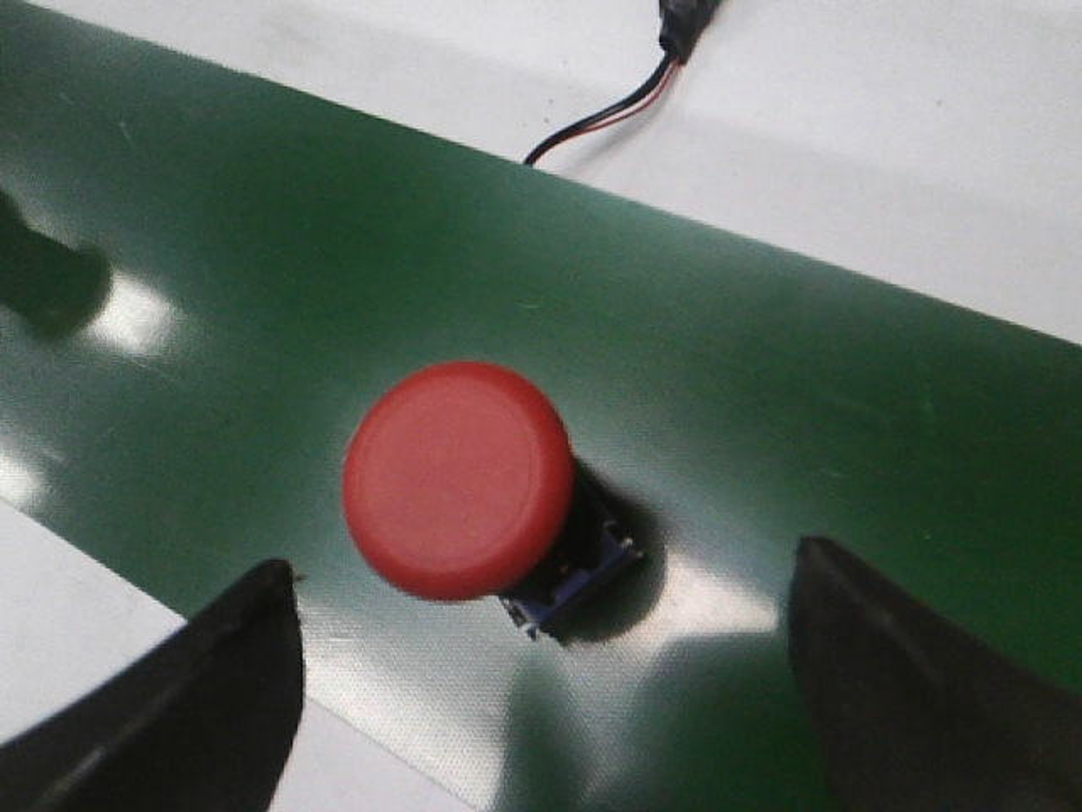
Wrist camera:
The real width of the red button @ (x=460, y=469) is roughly 3.4 cm.
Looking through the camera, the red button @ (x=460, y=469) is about 12.1 cm away.
